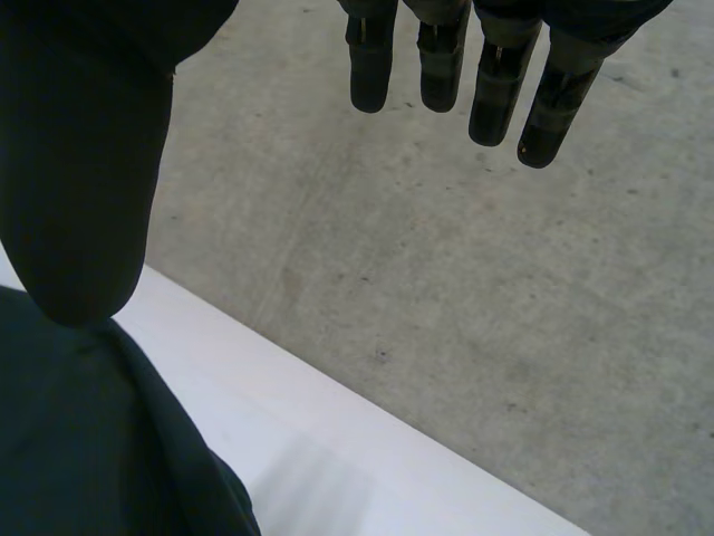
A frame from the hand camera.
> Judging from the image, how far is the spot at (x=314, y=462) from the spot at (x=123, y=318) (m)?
approximately 0.319 m
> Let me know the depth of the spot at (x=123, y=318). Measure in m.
approximately 0.591 m
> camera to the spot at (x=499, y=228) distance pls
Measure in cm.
approximately 62.4 cm
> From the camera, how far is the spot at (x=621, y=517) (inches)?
approximately 24.4 in
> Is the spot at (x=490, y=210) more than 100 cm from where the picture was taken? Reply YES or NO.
NO
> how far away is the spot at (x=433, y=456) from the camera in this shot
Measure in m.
approximately 0.630 m
